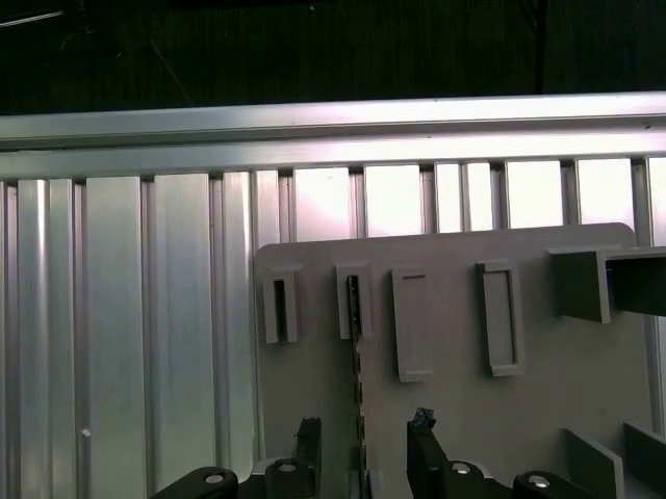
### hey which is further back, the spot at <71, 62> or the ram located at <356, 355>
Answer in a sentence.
Between the spot at <71, 62> and the ram located at <356, 355>, the greater distance from the camera belongs to the spot at <71, 62>.

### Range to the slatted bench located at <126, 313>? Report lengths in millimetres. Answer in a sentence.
The camera sees the slatted bench located at <126, 313> at a depth of 228mm.

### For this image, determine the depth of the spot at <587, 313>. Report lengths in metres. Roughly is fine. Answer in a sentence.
Looking through the camera, the spot at <587, 313> is about 0.19m away.

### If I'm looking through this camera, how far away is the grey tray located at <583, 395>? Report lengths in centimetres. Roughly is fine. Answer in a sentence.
The grey tray located at <583, 395> appears at a camera distance of 22cm.

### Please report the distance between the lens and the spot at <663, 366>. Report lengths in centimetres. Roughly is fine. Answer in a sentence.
The camera sees the spot at <663, 366> at a depth of 22cm.

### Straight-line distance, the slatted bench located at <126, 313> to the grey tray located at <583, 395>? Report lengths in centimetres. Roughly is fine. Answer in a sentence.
Going straight from the slatted bench located at <126, 313> to the grey tray located at <583, 395> covers 25cm.

